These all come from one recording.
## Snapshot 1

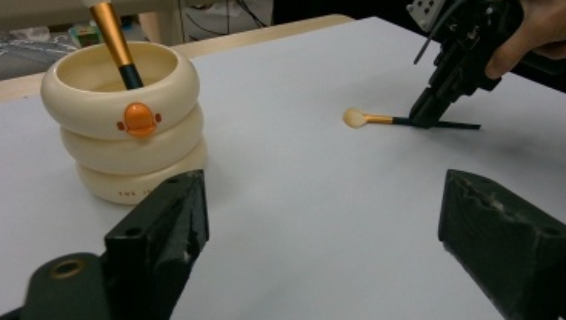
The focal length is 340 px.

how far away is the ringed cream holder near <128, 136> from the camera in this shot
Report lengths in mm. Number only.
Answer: 218
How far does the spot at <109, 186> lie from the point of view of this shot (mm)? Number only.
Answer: 250
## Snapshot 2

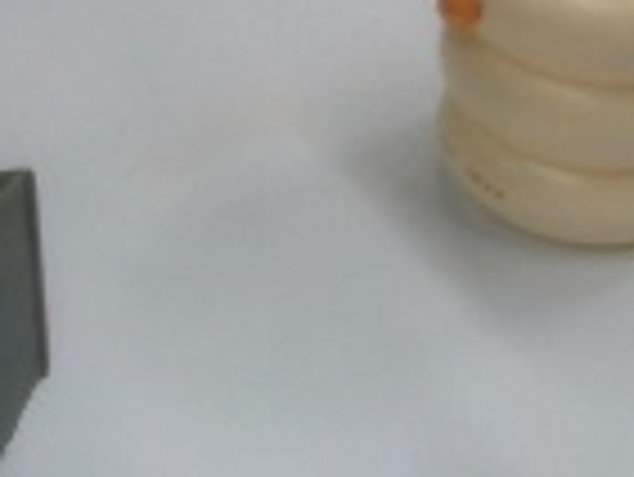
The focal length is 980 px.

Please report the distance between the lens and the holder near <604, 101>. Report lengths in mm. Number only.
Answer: 284
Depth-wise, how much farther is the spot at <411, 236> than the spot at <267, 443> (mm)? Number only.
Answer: 56
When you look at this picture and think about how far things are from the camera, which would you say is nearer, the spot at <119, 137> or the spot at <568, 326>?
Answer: spot at <568, 326>
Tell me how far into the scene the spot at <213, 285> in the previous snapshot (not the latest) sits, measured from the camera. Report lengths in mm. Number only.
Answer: 224
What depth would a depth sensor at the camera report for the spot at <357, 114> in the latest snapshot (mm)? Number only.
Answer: 385
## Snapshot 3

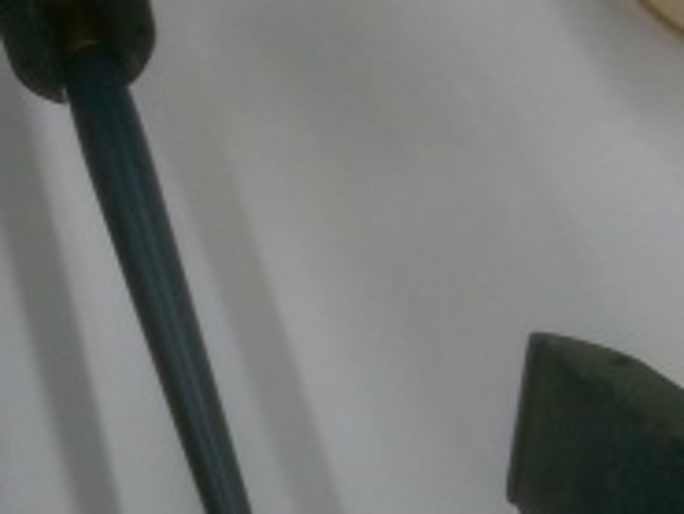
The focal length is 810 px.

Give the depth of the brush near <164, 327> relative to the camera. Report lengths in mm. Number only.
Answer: 149
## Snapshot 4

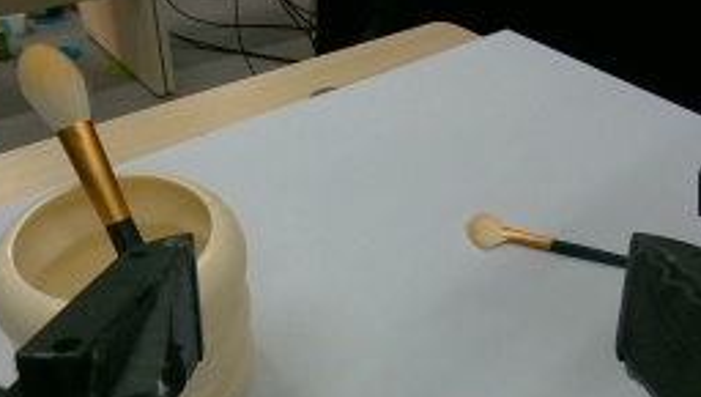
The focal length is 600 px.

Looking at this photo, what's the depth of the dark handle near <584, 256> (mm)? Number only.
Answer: 393
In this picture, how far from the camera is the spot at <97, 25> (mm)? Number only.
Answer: 2064
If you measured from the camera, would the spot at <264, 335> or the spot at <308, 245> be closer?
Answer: spot at <264, 335>
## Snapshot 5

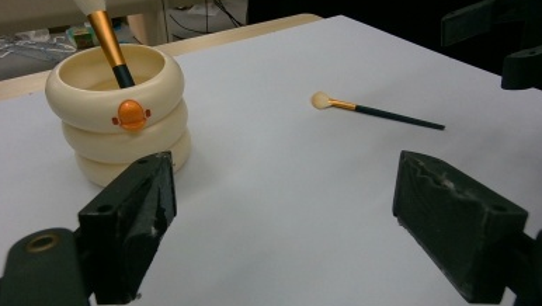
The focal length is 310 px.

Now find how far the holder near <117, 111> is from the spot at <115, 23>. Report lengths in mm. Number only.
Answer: 2427
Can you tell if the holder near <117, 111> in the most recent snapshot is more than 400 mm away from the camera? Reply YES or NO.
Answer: NO
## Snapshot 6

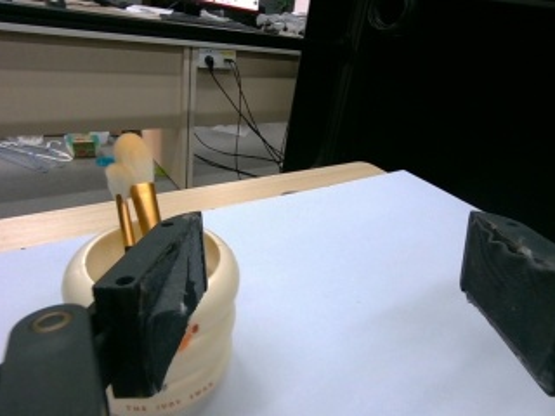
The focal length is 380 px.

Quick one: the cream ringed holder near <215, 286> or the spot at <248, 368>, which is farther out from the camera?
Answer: spot at <248, 368>
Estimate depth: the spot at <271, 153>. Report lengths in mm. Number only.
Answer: 2417
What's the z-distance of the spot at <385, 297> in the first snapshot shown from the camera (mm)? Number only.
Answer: 222
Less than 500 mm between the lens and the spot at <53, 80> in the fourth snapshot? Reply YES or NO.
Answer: YES
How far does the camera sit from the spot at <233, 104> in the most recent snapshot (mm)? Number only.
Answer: 1743
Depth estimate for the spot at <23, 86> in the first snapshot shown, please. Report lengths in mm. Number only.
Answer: 431
